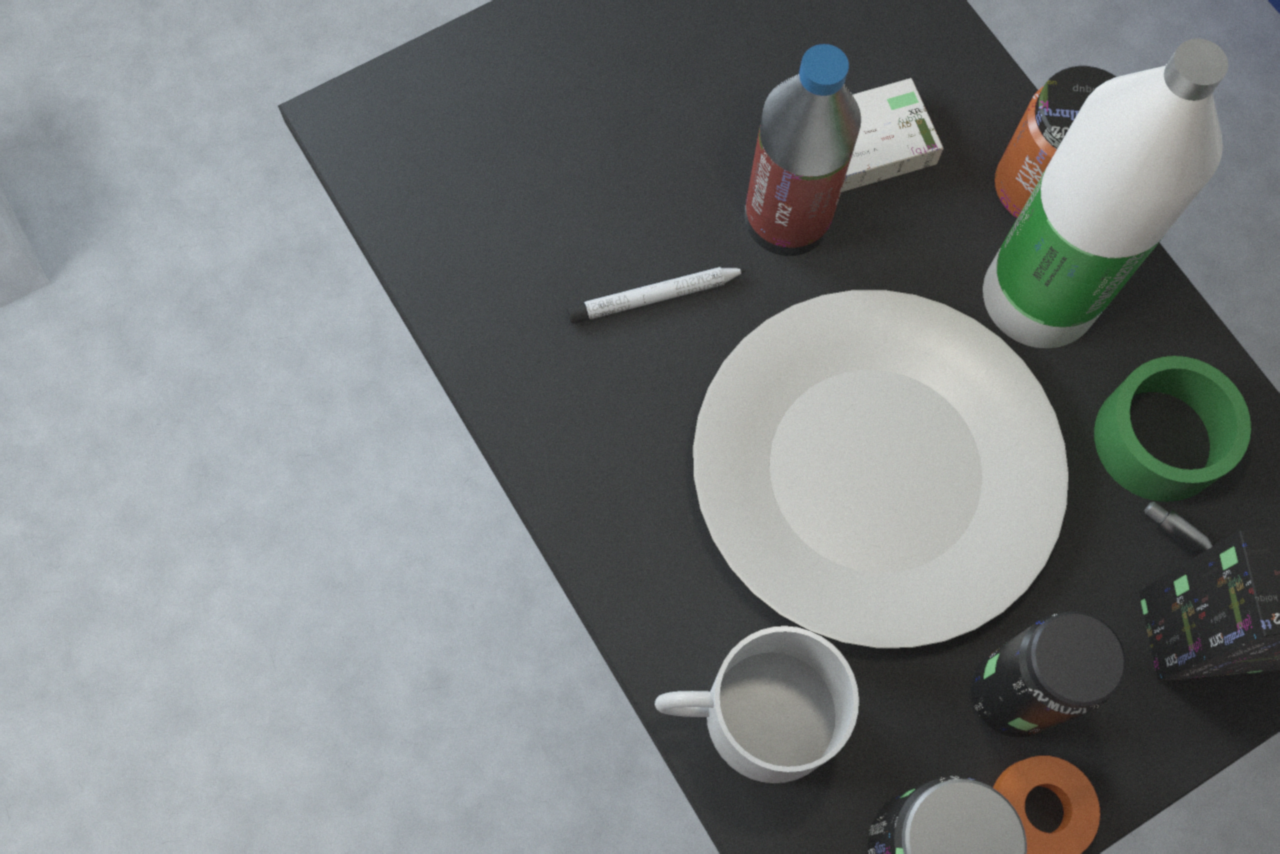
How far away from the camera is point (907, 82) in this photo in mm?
1097

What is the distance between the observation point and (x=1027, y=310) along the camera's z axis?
1.009 m

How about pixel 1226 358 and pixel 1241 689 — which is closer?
pixel 1241 689

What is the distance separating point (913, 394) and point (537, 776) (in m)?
0.943

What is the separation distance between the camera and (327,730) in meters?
1.796

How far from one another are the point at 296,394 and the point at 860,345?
43.70 inches

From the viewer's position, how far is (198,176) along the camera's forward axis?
205.4cm

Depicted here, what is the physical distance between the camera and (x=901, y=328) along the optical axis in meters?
1.040

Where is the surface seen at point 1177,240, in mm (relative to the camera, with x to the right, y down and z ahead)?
(787, -273, 2044)

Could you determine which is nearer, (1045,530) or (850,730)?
(850,730)

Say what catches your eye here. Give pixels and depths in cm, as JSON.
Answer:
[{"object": "plate", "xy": [880, 468], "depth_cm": 101.5}]

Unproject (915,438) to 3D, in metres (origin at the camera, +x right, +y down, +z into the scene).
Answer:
(0.202, 0.008, 1.023)

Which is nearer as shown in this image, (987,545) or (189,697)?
(987,545)

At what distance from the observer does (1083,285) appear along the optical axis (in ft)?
3.109

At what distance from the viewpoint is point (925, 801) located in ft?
2.710

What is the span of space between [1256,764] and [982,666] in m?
1.059

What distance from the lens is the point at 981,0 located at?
2175 millimetres

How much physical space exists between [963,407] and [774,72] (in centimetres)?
31.7
